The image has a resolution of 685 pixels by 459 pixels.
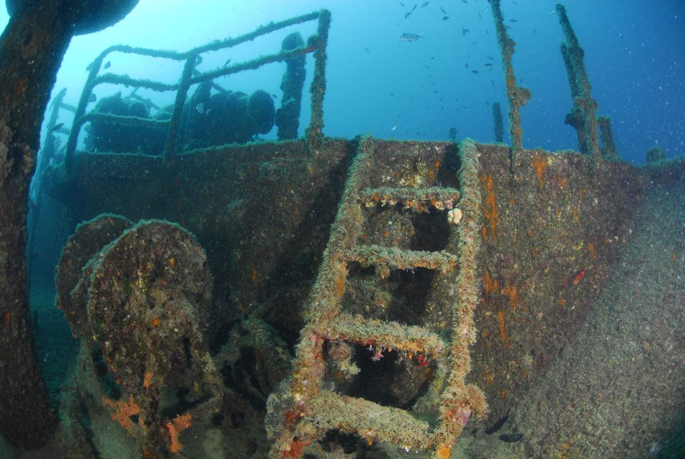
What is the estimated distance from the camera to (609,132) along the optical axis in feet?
18.0

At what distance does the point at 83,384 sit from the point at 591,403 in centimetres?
481

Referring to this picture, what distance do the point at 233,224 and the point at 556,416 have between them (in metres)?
3.90

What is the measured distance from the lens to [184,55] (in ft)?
22.7

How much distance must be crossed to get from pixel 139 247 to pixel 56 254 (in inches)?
318

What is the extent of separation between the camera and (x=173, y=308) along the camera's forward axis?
332 cm

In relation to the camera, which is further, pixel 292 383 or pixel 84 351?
pixel 84 351

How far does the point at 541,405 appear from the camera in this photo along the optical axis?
3367 mm

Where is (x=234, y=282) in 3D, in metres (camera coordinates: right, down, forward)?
(-1.26, 0.62, 4.18)

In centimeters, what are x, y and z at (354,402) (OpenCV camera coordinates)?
(8, 116, 239)

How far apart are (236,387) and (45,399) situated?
1.69m

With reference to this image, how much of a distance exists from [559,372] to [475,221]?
1917 millimetres

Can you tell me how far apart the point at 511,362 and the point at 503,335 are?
0.93ft

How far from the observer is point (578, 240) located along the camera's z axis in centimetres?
387

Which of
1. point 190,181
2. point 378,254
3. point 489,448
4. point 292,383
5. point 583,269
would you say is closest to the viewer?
point 292,383

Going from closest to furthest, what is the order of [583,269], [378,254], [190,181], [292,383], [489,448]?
[292,383], [378,254], [489,448], [583,269], [190,181]

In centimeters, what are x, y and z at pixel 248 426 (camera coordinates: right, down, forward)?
(-90, 188, 342)

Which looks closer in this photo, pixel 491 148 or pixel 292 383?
pixel 292 383

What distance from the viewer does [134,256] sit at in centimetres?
325

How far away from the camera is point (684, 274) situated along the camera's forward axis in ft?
12.4

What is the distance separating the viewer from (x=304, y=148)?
13.7ft

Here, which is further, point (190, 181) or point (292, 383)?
point (190, 181)

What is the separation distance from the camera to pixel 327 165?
4.07 metres
